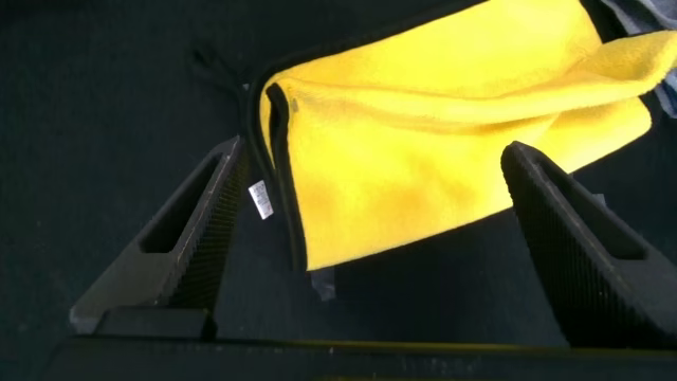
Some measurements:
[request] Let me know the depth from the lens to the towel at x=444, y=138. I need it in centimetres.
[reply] ~23.5 cm
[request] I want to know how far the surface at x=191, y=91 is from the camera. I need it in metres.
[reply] ~0.230 m
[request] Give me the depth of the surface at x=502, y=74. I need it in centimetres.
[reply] ~24.9 cm
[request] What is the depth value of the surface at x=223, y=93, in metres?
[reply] ~0.233 m
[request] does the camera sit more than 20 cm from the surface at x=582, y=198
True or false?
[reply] false
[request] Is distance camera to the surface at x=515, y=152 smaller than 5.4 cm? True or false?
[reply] false
